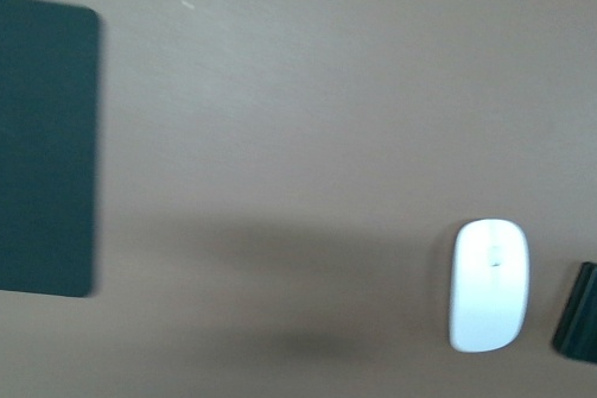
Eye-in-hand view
> Range to the mouse? Report lengths in cm.
~36 centimetres.
> Grasp planning: width of the mouse? Report lengths in cm.
~6 centimetres.
